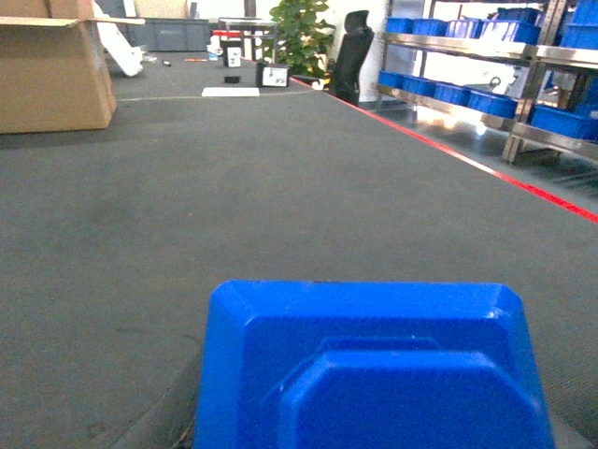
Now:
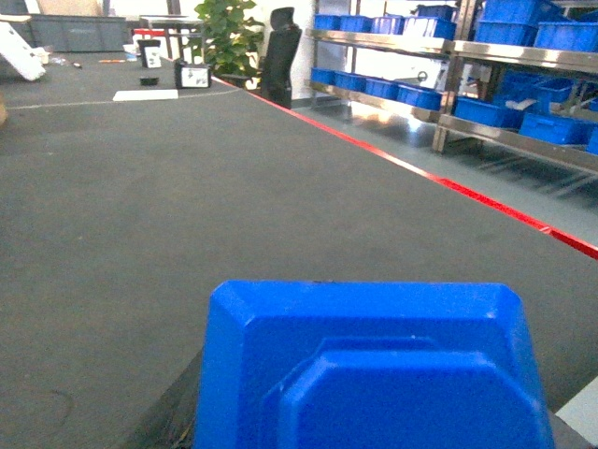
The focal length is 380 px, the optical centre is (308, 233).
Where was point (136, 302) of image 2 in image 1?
[245, 272]
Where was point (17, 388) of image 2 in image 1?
[158, 330]
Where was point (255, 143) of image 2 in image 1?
[336, 140]
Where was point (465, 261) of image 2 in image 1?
[556, 265]
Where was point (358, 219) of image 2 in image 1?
[442, 217]
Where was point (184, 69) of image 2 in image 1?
[266, 69]
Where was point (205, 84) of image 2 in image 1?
[283, 83]
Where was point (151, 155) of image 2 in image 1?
[242, 147]
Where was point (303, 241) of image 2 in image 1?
[390, 233]
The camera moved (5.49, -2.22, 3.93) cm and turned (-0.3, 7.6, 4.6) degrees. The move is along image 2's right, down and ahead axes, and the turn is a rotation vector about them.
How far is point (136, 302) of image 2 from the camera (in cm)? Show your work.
Same point in image 1: (245, 272)
Lens distortion: small
Without the rotation = (245, 272) rotated by (0.3, -7.6, -4.6) degrees = (195, 278)
Shift in x = 195 - 136 = 59 px
Pixels from centre = 195 - 308 = -113 px
Depth = (focal length * move right - pixels from centre * move ahead) / shift = (380 * 5.49 - (-113) * 3.93) / 59 = (2086.2 - (-444.09)) / 59 = 2530.29 / 59 = 42.9 cm
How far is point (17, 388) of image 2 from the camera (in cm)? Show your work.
Same point in image 1: (158, 330)
Lens distortion: small
Without the rotation = (158, 330) rotated by (0.3, -7.6, -4.6) degrees = (105, 348)
Shift in x = 105 - 17 = 88 px
Pixels from centre = 105 - 308 = -203 px
Depth = (focal length * move right - pixels from centre * move ahead) / shift = (380 * 5.49 - (-203) * 3.93) / 88 = (2086.2 - (-797.79)) / 88 = 2883.99 / 88 = 32.8 cm
